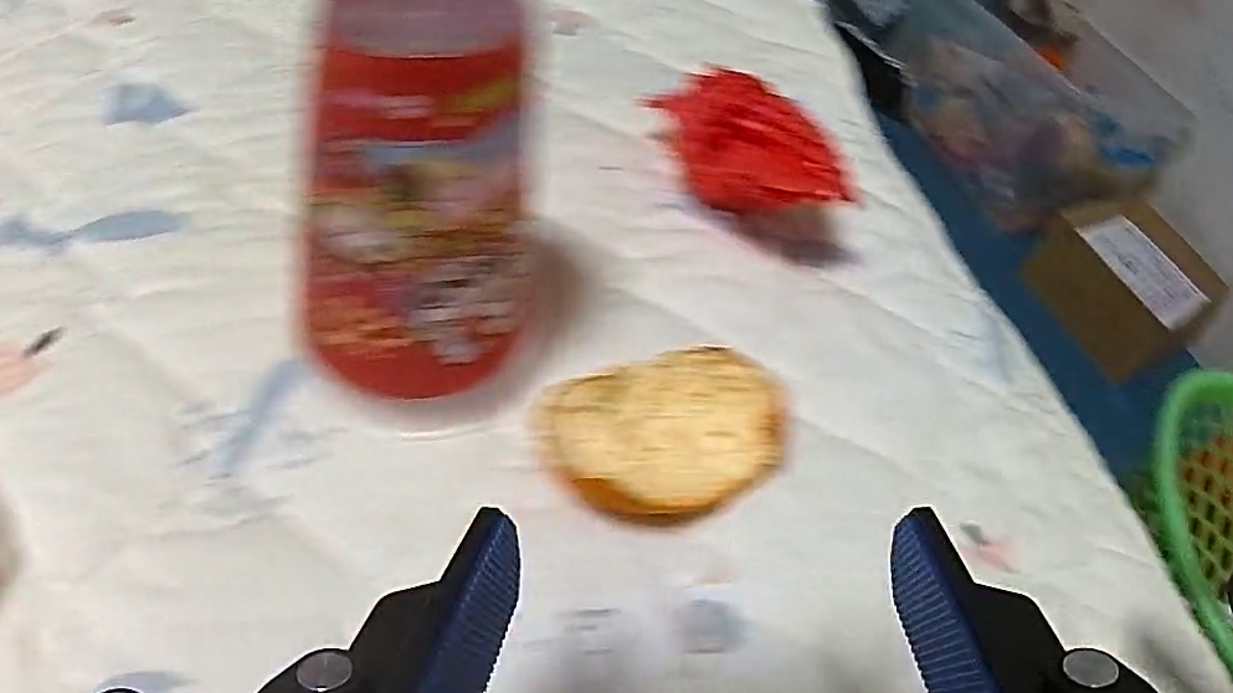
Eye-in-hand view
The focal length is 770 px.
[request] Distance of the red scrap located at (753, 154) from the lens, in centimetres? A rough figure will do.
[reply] 30 cm or so.
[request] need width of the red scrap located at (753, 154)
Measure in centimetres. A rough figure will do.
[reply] Around 6 cm, I'd say.
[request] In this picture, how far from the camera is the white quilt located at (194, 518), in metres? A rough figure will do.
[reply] Roughly 0.18 m.
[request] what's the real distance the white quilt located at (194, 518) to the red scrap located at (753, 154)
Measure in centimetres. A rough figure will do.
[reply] Close to 24 cm.
